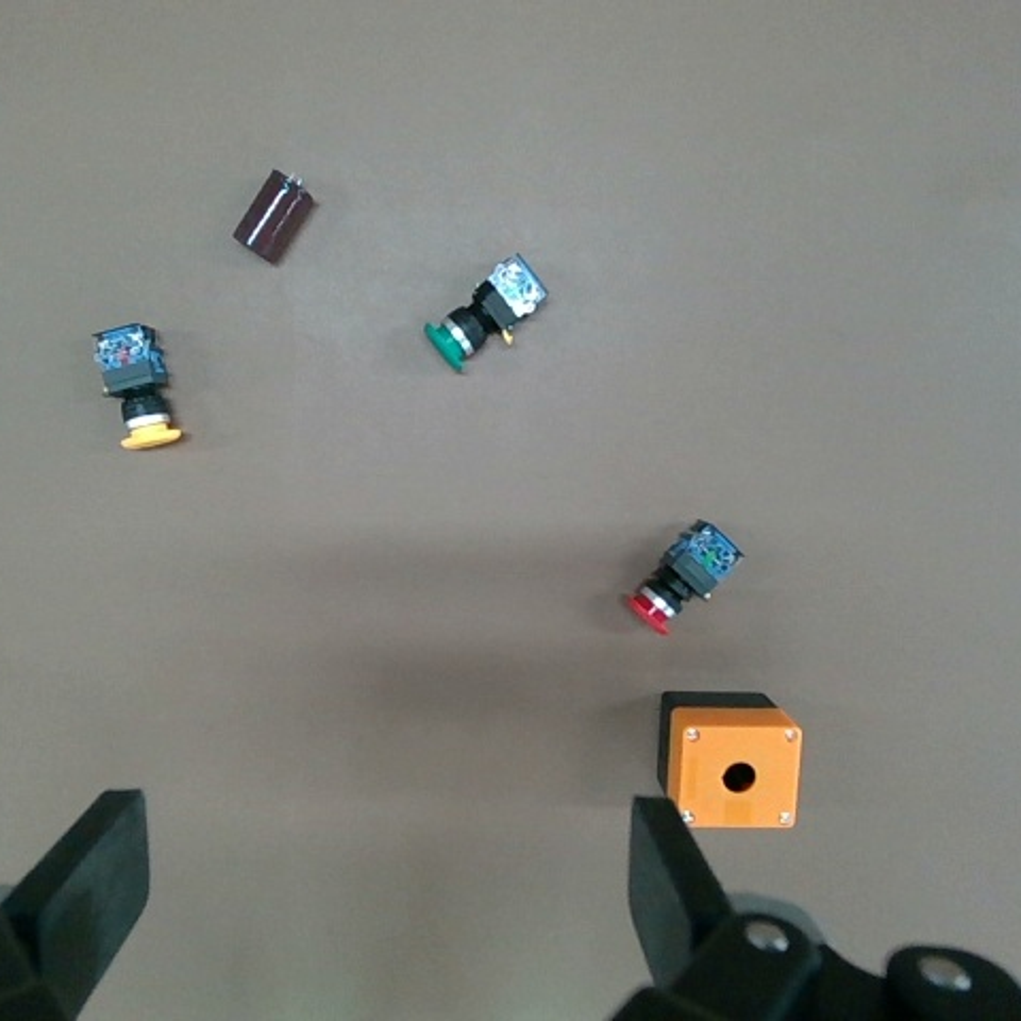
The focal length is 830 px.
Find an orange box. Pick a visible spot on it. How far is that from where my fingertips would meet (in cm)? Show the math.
Where the fingertips would meet: pixel (395, 813), depth ~ 16.4 cm
Orange box: pixel (730, 749), depth ~ 53.2 cm
Ahead = object depth - fingertip depth = 53.2 - 16.4 = 36.8 cm
Right of the fingertips ~ 19.3 cm
Down from the fingertips ~ 9.3 cm
Total distance = sqrt(ahead**2 + right**2 + down**2) = sqrt(36.8**2 + 19.3**2 + 9.3**2) = 42.6 cm
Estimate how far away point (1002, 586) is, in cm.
57.3
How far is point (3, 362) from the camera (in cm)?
56.8
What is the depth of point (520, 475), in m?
0.570
